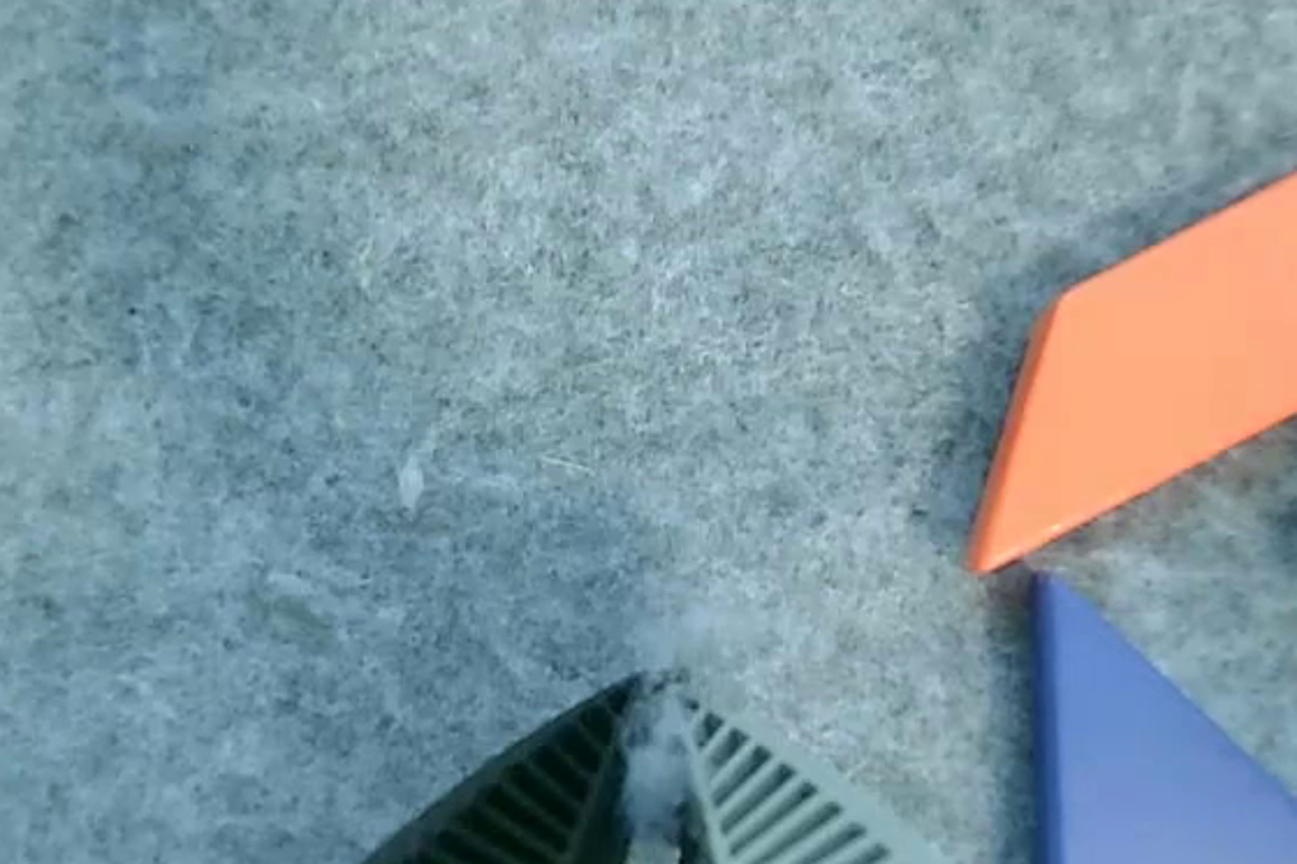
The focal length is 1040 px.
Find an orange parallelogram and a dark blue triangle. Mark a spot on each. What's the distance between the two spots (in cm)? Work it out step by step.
Orange parallelogram: at (1200, 337), depth ≈ 12.1 cm
Dark blue triangle: at (1177, 844), depth ≈ 11.7 cm
Difference in the image plane ≈ 5.7 cm
Depth difference = 12.1 − 11.7 = 0.4 cm
Total distance = √(difference in the image plane² + depth difference²) = √(5.7² + 0.4²) = 5.7 cm
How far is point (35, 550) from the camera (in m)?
0.139
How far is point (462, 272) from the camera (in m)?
0.138
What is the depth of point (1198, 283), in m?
0.121
